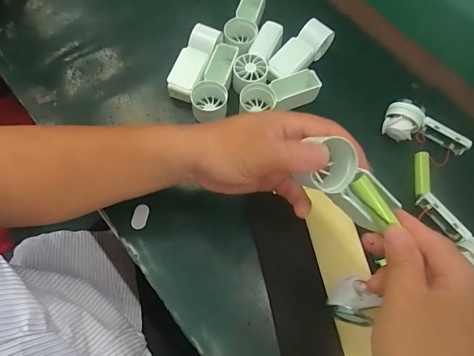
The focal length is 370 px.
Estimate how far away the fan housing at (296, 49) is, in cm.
43.4
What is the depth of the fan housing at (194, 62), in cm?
42.5
